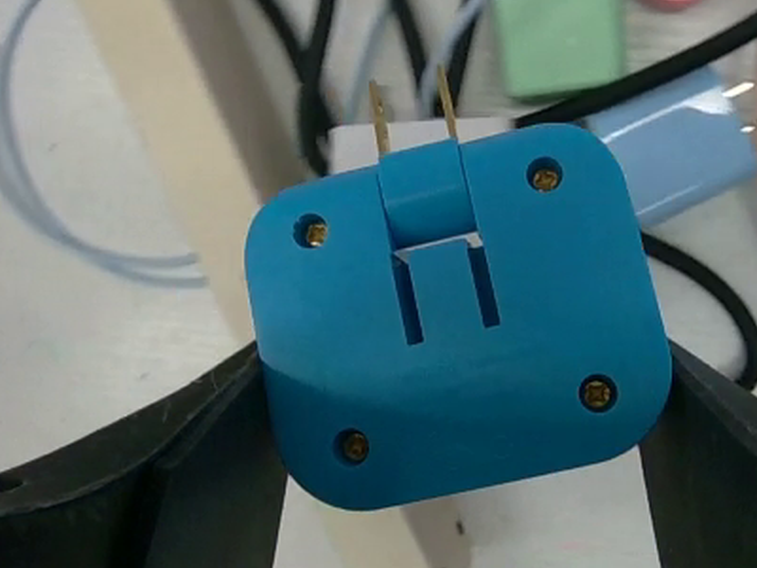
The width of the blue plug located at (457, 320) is 6.2 cm.
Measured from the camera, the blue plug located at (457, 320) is 11.5 cm away.
